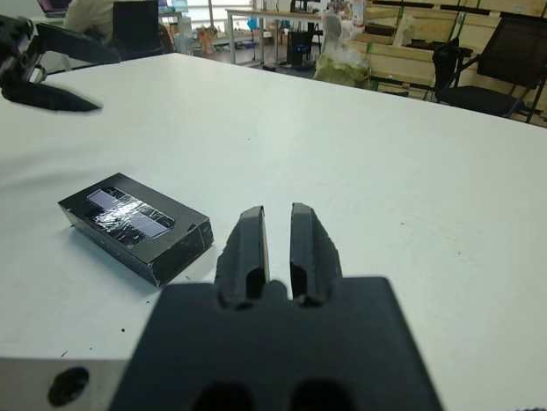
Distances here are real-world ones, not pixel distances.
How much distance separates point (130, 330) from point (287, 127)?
35.4 centimetres

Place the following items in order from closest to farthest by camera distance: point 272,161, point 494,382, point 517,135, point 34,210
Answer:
1. point 494,382
2. point 34,210
3. point 272,161
4. point 517,135

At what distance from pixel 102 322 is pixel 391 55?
8.958 ft

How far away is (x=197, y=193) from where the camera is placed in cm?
26.9

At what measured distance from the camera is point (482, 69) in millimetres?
1873

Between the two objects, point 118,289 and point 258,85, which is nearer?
point 118,289

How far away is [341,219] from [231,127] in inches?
10.26

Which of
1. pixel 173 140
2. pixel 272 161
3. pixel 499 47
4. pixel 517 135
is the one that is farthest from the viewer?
pixel 499 47

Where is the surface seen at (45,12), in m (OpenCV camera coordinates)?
(-1.866, -1.577, 2.175)

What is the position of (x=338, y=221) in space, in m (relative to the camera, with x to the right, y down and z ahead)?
(0.059, 0.014, 0.234)

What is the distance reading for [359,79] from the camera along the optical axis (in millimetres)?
2269

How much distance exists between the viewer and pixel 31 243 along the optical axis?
20.9cm

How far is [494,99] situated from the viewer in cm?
178.6

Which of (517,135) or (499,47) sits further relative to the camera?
(499,47)

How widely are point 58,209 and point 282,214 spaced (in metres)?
0.205

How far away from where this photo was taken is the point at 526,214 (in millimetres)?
248

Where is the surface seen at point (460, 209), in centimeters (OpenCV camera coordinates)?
(18.6, 0.3, 25.3)

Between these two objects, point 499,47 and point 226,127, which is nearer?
point 226,127

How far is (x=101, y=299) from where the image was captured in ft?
0.553

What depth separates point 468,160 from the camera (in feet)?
1.122

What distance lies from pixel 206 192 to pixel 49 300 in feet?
0.484

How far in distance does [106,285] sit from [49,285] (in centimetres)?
3.9

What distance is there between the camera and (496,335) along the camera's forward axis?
149 millimetres
